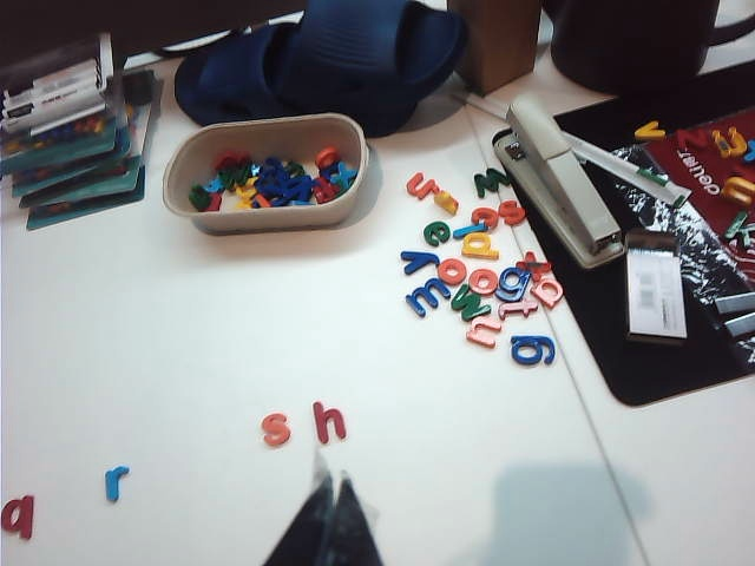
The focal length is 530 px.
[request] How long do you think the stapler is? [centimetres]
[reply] Around 15.0 cm.
